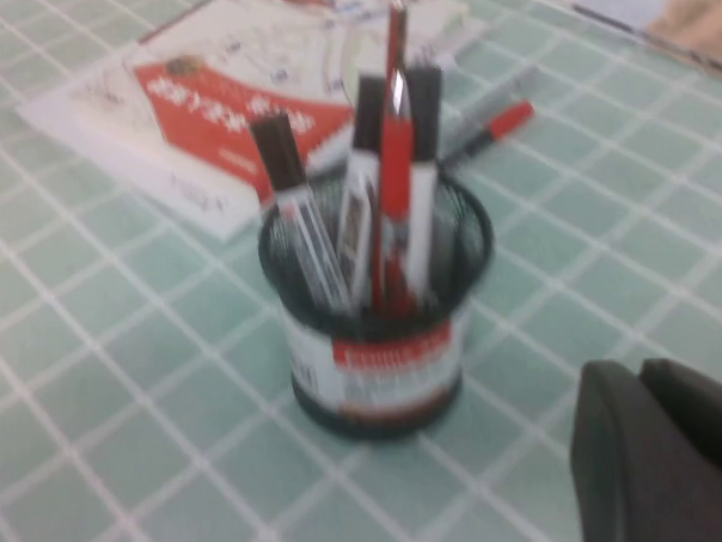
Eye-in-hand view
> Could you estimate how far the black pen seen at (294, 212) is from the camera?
10.9 inches
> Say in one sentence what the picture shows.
The picture shows a dark mesh cup full of markers or pens on a green checked surface, with a printed sheet behind it.
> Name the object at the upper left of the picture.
It is a white printed sheet with a large red area on it.
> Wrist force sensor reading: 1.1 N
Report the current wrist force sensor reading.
The wrist force sensor reads 1.1 N.
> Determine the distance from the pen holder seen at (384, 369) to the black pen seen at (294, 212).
2.8 inches
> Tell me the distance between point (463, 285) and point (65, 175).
11.6 inches
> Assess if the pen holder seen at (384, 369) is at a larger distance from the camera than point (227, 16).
no
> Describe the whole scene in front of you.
A dark mesh cup with a white and red label stands on a green surface with a grid of pale lines, holding several black and red markers or pens. Behind it lie a white and red printed sheet and another marker or pen with a red end. Part of a dark gripper shows at the lower right, and the picture is somewhat blurry.
